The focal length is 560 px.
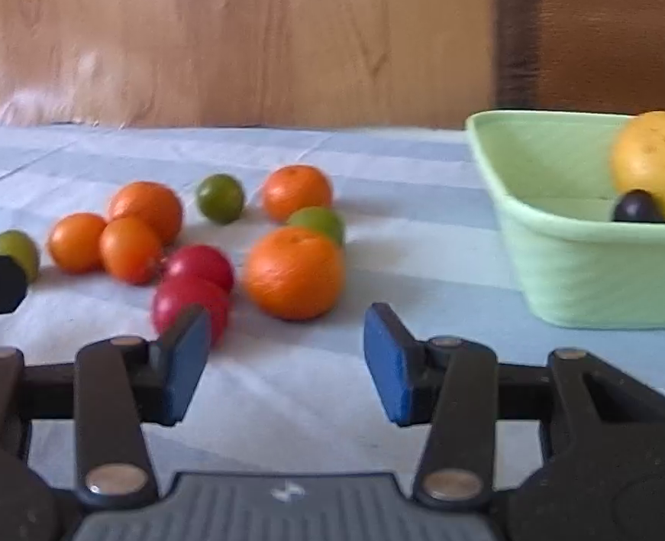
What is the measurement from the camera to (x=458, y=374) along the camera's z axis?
91 mm

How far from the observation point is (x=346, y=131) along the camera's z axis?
19.48 inches

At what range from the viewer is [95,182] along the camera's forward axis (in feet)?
1.241

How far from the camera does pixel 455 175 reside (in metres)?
0.387

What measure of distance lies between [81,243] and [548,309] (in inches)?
8.43

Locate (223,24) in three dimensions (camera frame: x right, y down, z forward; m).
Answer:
(-0.098, -0.224, 0.479)

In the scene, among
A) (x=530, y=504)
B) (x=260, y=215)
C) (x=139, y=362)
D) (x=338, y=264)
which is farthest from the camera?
(x=260, y=215)

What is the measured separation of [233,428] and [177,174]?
25.8 cm

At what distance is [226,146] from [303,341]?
0.280 m

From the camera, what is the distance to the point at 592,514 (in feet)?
0.173

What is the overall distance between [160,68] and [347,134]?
0.199 m

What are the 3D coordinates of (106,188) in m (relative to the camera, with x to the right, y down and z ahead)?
(-0.156, -0.054, 0.370)

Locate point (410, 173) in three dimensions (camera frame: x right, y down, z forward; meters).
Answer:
(0.055, -0.067, 0.392)

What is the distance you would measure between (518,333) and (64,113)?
0.527 m

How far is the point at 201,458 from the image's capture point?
0.560ft

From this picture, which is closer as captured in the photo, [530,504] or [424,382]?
[530,504]

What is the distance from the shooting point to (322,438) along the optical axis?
179mm

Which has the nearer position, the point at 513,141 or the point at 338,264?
the point at 338,264

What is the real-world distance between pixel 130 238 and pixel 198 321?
0.467ft

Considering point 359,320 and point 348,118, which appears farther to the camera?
point 348,118

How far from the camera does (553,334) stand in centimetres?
22.0

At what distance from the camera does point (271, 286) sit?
0.734 feet

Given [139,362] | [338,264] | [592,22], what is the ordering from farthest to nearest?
1. [592,22]
2. [338,264]
3. [139,362]
